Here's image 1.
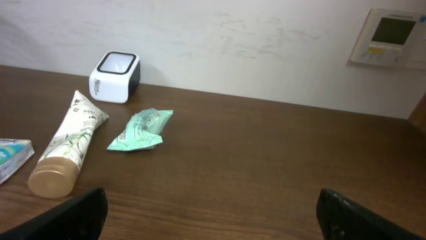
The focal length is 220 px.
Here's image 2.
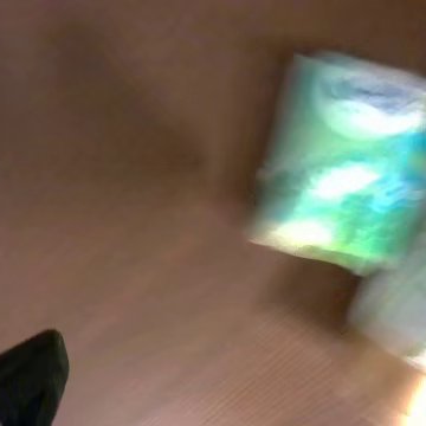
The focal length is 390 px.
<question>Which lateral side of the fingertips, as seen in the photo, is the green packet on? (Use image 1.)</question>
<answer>left</answer>
